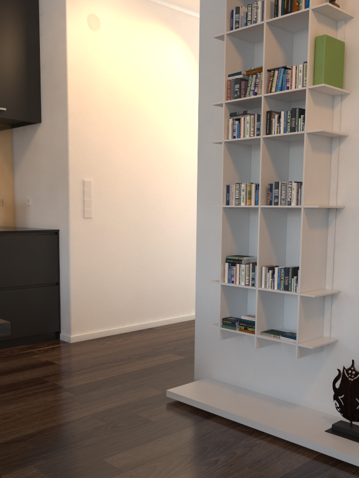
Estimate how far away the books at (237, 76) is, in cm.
273.2
